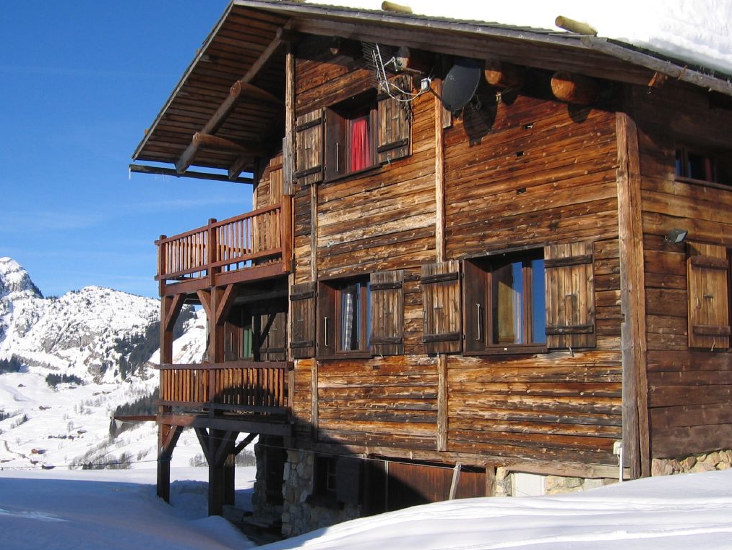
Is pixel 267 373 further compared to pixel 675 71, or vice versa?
pixel 267 373

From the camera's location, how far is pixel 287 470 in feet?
47.1

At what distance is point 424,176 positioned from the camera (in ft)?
39.2

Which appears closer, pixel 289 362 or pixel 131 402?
pixel 289 362

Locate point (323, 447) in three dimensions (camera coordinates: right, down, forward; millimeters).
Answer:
(-649, 2620, 13460)

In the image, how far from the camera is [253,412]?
1617 centimetres

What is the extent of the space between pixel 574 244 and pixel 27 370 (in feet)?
238

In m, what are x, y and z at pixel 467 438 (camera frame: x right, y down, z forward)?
(1.27, 2.04, 11.12)

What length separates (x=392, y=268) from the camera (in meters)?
12.3

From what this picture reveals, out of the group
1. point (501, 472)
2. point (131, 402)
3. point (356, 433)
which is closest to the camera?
point (501, 472)

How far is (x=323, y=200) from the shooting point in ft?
44.9

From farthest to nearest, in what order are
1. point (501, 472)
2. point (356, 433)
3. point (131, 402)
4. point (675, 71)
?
1. point (131, 402)
2. point (356, 433)
3. point (501, 472)
4. point (675, 71)

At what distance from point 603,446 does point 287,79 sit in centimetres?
823

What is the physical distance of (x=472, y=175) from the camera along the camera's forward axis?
11.2 meters

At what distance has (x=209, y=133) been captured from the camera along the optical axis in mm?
17615

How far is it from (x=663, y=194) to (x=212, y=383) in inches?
361

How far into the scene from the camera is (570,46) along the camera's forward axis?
905 centimetres

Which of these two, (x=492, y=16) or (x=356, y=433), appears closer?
(x=492, y=16)

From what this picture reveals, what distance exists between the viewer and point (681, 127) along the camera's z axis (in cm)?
1016

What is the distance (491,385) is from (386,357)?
6.48 ft

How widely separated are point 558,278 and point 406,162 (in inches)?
128

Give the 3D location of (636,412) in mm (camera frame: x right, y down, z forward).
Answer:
(2789, 1414, 9236)

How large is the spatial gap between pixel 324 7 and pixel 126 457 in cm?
2598
